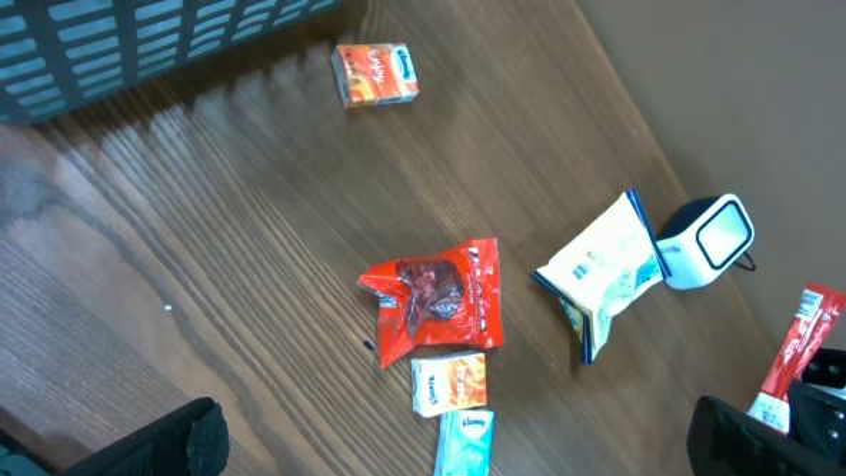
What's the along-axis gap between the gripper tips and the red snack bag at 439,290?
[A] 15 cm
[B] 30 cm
[B]
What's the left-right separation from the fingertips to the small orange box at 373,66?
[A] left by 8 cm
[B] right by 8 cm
[A]
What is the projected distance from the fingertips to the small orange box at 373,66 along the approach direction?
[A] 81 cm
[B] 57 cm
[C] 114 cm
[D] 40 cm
[D]
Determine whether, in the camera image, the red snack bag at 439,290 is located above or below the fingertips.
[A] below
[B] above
[B]
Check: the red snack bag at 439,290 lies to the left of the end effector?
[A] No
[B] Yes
[B]
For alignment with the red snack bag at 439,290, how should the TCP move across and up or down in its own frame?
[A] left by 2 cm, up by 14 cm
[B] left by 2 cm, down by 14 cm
[B]
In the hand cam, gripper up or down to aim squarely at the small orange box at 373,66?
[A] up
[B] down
[A]
